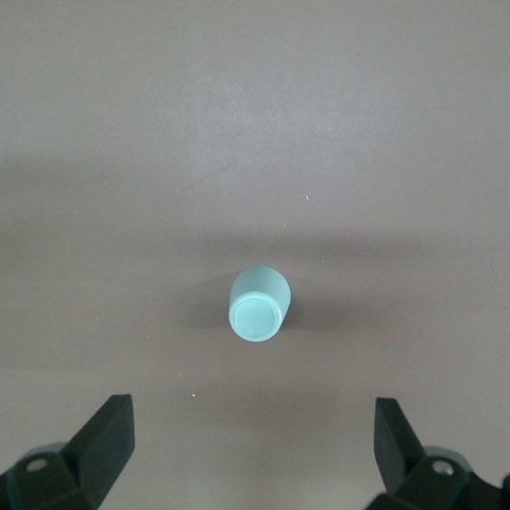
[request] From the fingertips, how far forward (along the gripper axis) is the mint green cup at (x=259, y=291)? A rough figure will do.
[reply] 27 centimeters.
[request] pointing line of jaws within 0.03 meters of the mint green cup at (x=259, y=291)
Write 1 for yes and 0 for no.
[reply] 1
